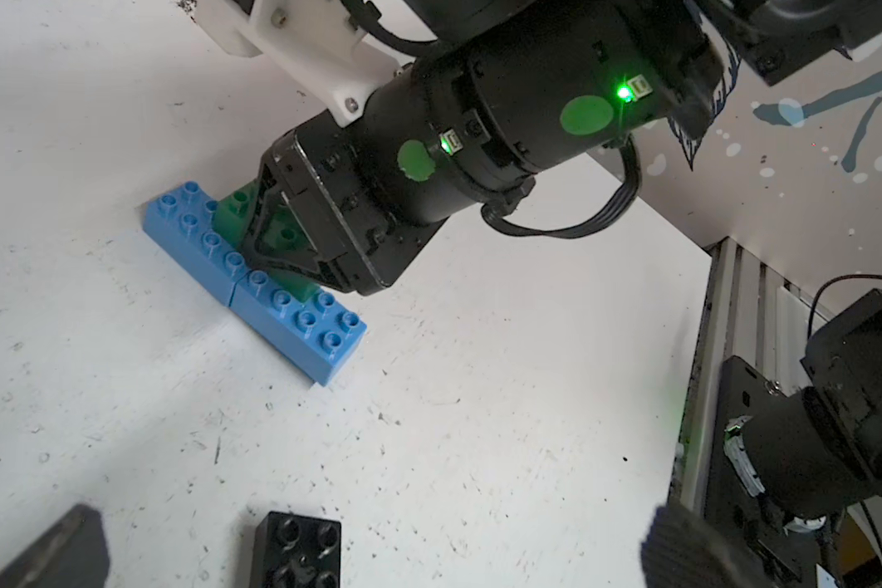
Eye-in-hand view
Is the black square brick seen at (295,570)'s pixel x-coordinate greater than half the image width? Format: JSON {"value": "no"}
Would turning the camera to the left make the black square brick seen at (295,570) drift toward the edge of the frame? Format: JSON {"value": "no"}
